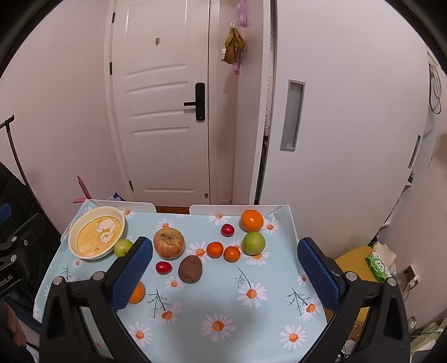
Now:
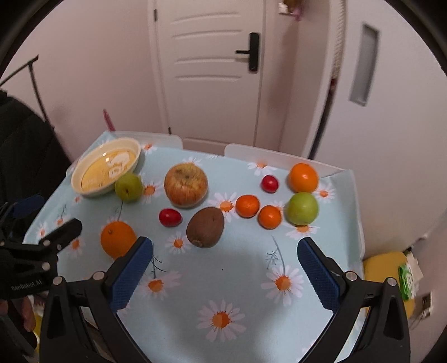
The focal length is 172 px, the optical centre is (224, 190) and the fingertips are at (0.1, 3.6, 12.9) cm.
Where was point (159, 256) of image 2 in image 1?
[163, 295]
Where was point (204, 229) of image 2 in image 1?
[190, 270]
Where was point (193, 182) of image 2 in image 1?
[175, 241]
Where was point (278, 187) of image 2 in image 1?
[234, 231]
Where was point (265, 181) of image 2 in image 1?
[223, 229]
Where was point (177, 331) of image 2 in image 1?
[190, 341]
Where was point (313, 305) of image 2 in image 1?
[278, 303]
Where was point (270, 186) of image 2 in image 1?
[227, 232]
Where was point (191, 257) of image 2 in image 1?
[185, 291]
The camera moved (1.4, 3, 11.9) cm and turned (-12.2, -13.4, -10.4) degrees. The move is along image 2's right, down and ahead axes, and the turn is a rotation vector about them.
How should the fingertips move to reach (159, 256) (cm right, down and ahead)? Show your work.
Match in image 1: (163, 295)
Lens distortion: too large to triangulate
Estimated depth ≈ 22.4 cm
Right of the camera ≈ -9.3 cm
Down from the camera ≈ 9.6 cm
From the fingertips = (right, down, depth) - fingertips = (-9.3, 9.6, 22.4) - (0.1, 3.6, 12.9) = (-9.4, 6.0, 9.5) cm
Between the fingers? no
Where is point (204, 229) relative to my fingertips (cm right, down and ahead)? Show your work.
Match in image 1: (190, 270)
Lens distortion: too large to triangulate
Estimated depth ≈ 21.8 cm
Right of the camera = (x - centre x) * depth / focal length = (204 - 224) * 21.8 / 172 = -2.5 cm
Down from the camera = (y - centre y) * depth / focal length = (229 - 190) * 21.8 / 172 = 4.9 cm
From the fingertips = (right, down, depth) - fingertips = (-2.5, 4.9, 21.8) - (0.1, 3.6, 12.9) = (-2.6, 1.3, 8.9) cm
Between the fingers? no
